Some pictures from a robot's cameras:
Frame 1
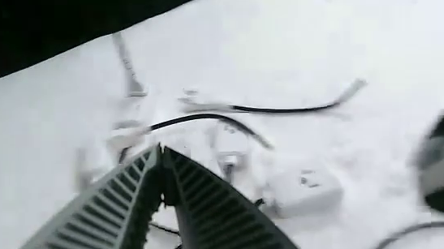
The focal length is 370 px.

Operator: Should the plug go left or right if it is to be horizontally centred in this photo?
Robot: left
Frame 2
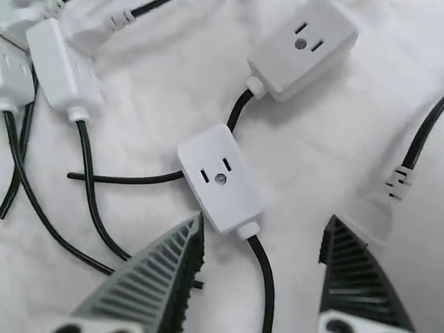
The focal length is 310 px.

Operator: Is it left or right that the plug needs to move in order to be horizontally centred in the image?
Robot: left
